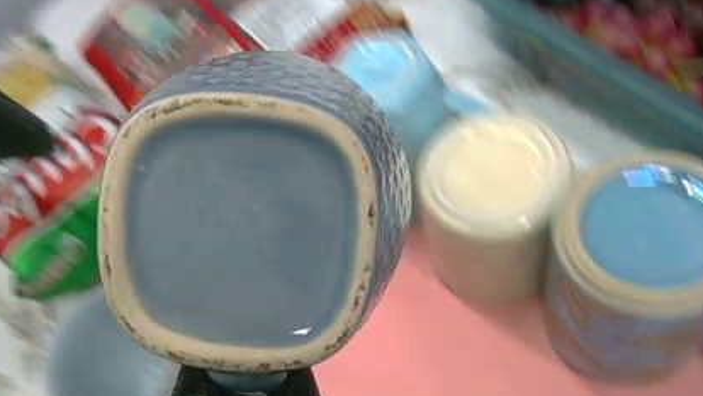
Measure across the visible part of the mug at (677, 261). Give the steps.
Real size ~ 9.9 cm
Endpoints: (660, 152), (692, 354)
Size in the image = sqrt((692 - 660)**2 + (354 - 152)**2) = 205 px
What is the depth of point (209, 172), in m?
0.098
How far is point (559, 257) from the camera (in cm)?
30.8
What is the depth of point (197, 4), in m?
0.557
